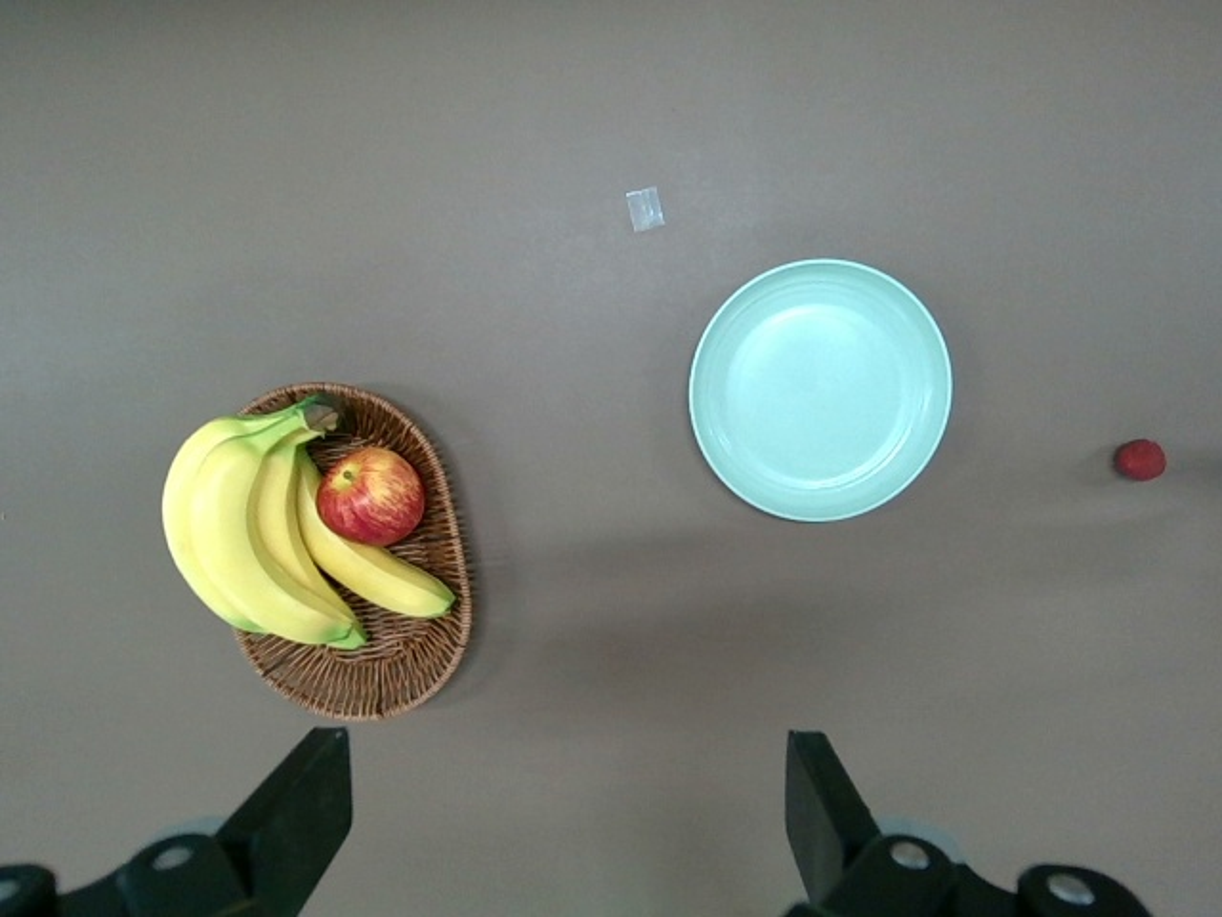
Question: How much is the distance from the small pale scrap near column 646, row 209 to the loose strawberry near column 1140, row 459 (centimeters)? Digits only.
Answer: 42.0

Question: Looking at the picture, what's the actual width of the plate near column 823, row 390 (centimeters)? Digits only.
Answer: 19.7

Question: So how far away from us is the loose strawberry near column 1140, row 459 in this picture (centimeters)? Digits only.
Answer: 55.4

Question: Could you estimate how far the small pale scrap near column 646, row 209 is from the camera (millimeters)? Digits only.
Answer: 567

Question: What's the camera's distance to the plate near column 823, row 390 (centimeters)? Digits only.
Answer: 57.4

